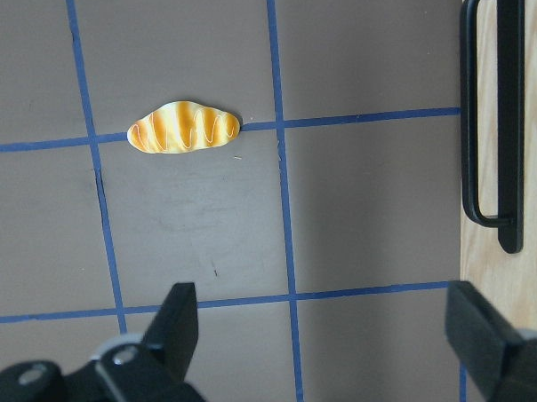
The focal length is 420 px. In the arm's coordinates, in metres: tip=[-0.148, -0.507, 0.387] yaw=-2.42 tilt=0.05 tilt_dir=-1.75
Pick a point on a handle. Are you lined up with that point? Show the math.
Handle: at (512, 90)
Spot straight below the gripper: (295, 165)
Gap right in the image ≈ 0.175 m
Gap up in the image ≈ 0.081 m
Image right, in the arm's axes = (cos(yaw), sin(yaw)) = (cos(-2.42), sin(-2.42)) = (-0.751, -0.661)
Image up, in the arm's axes = (-sin(yaw), cos(yaw)) = (0.661, -0.751)
Move = gap right × image right + gap up × image up = 0.175 × (-0.751, -0.661) + 0.081 × (0.661, -0.751) = (-0.078, -0.177) m
Goal = tip + move = (-0.148, -0.507) + (-0.078, -0.177) = (-0.226, -0.684) m
Distance to move = √((-0.078)² + (-0.177)²) = 0.193 m
Lined up (within 0.02 m)? 0.193 ≥ 0.02, so no
